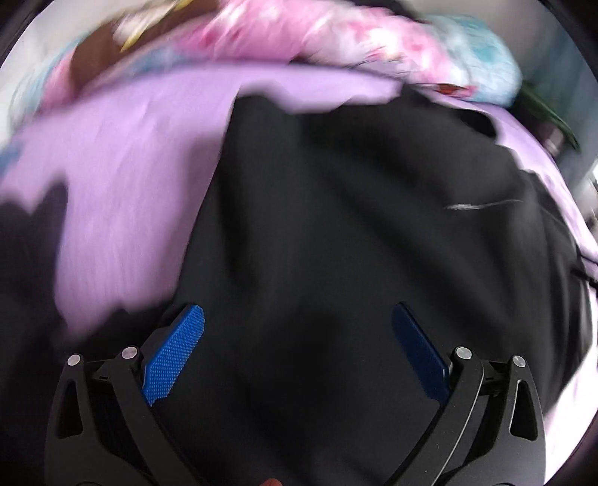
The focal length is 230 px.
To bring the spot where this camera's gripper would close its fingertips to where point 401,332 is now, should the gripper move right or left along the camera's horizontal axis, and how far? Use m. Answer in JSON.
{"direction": "right", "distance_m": 0.052}

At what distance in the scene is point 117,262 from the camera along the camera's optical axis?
16.1cm

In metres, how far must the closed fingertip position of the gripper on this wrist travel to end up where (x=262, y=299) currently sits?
0.019

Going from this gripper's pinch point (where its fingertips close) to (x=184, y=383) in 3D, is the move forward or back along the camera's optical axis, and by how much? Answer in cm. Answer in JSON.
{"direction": "back", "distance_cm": 2.5}

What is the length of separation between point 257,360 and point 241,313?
3.0cm

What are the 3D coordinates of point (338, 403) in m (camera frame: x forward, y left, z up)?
(0.107, -0.025, -0.092)

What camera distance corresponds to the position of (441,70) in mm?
359

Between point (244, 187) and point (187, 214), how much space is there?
76 mm

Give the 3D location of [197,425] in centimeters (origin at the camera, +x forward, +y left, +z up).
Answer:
(9.1, 5.5, -10.3)

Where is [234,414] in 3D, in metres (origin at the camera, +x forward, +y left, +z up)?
(0.100, 0.034, -0.096)

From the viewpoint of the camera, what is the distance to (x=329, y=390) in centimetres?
11.1

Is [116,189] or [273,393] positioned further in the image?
[116,189]

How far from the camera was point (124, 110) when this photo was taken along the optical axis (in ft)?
0.908

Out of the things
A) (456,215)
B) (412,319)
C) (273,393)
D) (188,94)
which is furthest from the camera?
(188,94)

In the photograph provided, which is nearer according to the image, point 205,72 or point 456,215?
point 456,215

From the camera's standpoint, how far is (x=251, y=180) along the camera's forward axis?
151 millimetres

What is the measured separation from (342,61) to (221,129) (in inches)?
13.47

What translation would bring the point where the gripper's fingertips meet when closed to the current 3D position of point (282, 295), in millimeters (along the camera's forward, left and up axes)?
(7, 7, 3)

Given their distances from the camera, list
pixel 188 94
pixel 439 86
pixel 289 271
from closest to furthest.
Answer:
pixel 289 271 < pixel 188 94 < pixel 439 86

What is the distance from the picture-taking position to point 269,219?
0.148 meters

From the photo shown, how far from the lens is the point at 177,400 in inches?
3.85

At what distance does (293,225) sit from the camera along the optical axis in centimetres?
15.6

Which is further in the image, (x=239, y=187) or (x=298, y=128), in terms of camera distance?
(x=298, y=128)

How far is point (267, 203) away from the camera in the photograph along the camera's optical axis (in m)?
0.151

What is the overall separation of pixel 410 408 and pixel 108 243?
0.278 meters

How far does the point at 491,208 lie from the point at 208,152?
31.9 centimetres

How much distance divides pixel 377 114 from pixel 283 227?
13.6 cm
